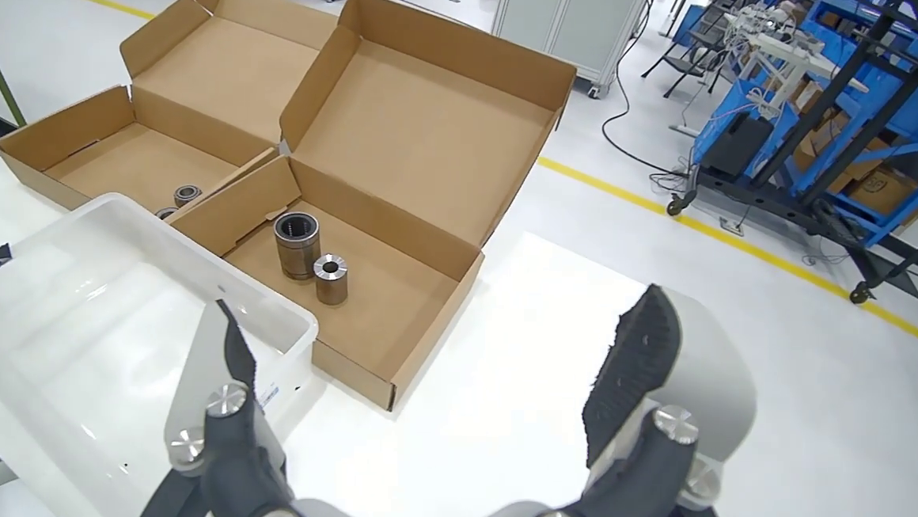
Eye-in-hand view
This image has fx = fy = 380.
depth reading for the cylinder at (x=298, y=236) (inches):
18.0
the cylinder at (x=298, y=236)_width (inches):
1.8
